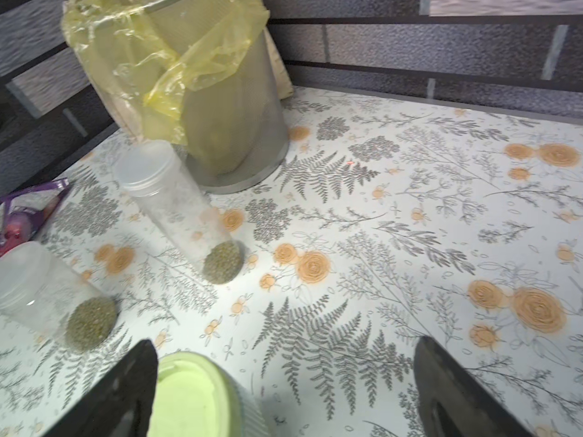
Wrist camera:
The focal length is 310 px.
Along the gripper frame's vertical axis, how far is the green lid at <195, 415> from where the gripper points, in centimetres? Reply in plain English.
The up/down move of the end effector in its own frame that lines it up with the green lid at <195, 415> is 10.3 centimetres down.
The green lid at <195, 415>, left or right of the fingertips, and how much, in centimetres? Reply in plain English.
With respect to the gripper tips, the lateral displacement of the green lid at <195, 415> is 5.0 centimetres left.
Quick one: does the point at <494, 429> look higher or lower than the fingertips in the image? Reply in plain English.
In the image, the point at <494, 429> appears lower than the fingertips.
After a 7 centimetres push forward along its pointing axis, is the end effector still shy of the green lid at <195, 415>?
no
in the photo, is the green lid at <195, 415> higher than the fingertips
No.
